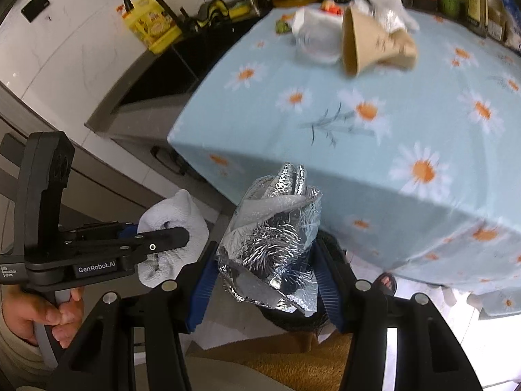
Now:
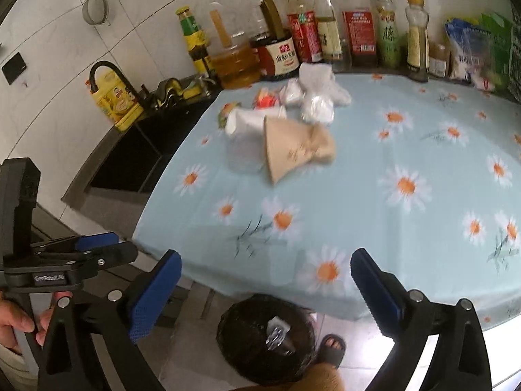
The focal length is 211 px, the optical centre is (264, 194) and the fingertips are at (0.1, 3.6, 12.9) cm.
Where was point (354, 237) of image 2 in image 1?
[444, 142]
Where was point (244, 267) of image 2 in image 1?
[323, 156]
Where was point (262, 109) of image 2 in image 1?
[331, 14]
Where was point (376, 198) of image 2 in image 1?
[458, 112]
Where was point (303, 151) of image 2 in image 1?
[391, 43]
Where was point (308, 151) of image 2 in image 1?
[396, 44]
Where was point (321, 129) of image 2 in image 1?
[403, 33]
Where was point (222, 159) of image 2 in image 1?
[285, 56]
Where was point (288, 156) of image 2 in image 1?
[376, 44]
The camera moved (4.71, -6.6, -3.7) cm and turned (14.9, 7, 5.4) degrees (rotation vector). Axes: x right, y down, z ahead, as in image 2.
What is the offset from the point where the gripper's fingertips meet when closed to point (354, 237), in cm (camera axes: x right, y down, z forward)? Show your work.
Match in image 1: (444, 142)
Lens distortion: too large to triangulate
Depth by eye ≈ 19.2 cm
Right of the camera ≈ 9.0 cm
Down from the camera ≈ 4.3 cm
From the fingertips = (right, down, depth) - fingertips = (9.0, 4.3, 19.2) - (0.1, 3.6, 12.9) = (8.9, 0.7, 6.3) cm
Would the fingertips close on that exact spot? no
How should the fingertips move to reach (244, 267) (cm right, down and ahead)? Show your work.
Match in image 1: (323, 156)
Lens distortion: too large to triangulate
Depth by eye ≈ 21.1 cm
Right of the camera ≈ -2.1 cm
Down from the camera ≈ 7.6 cm
From the fingertips = (right, down, depth) - fingertips = (-2.1, 7.6, 21.1) - (0.1, 3.6, 12.9) = (-2.2, 4.0, 8.2) cm
Would the fingertips close on that exact spot? no
